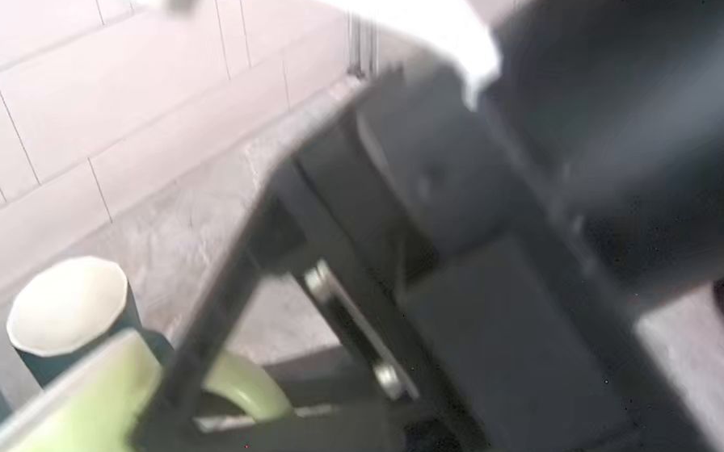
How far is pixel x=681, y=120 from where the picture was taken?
around 87 millimeters
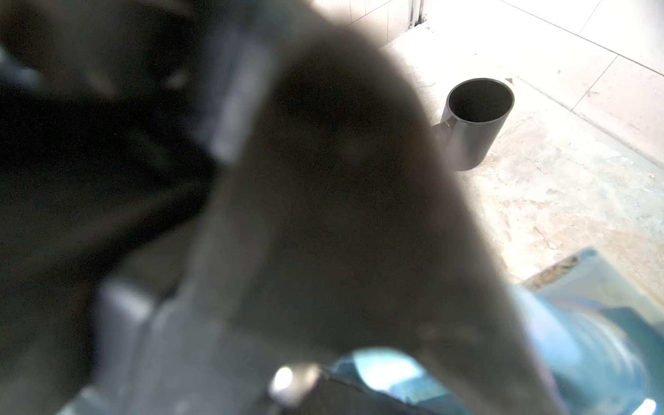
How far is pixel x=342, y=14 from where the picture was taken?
around 529 millimeters
